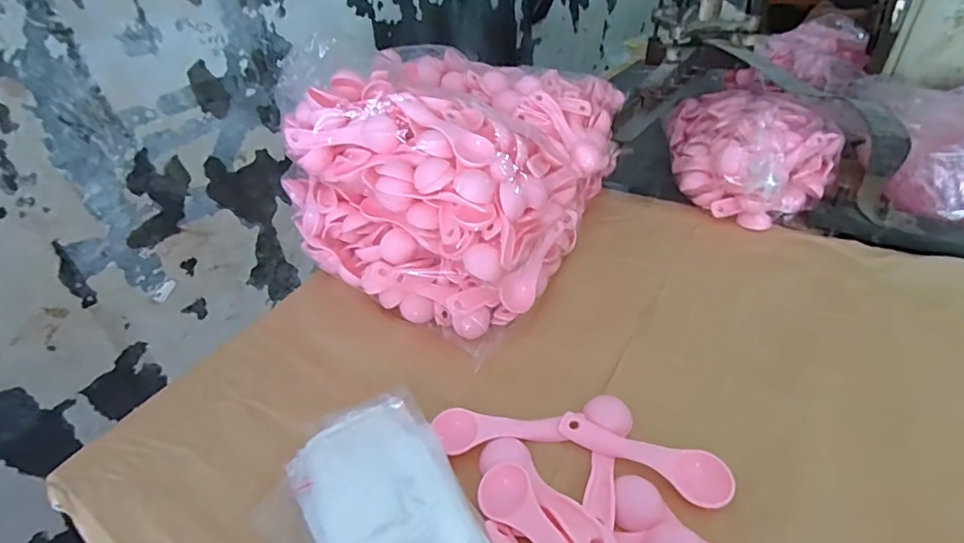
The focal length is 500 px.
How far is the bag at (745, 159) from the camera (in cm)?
63.9
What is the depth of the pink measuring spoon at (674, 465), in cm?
34.1
